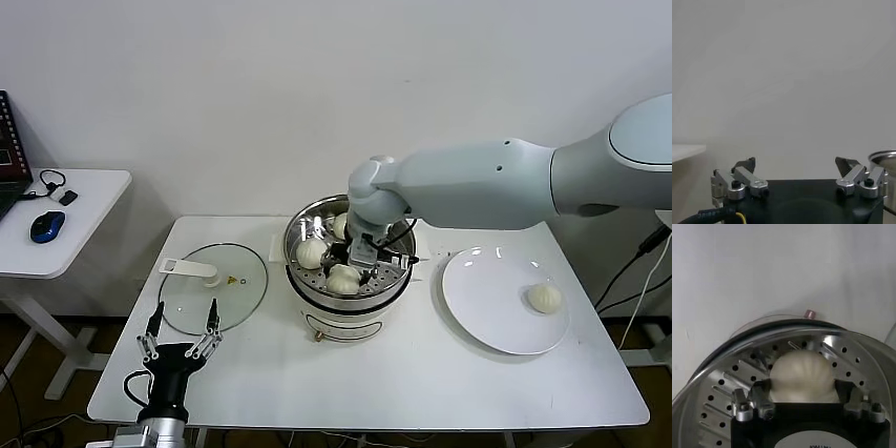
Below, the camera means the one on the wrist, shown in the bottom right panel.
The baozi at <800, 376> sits 0.226 metres from the camera.
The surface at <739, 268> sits 0.361 metres from the camera.
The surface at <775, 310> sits 0.382 metres from the camera.
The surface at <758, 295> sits 0.373 metres from the camera.
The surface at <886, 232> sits 0.392 metres from the camera.
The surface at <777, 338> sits 0.174 metres from the camera.
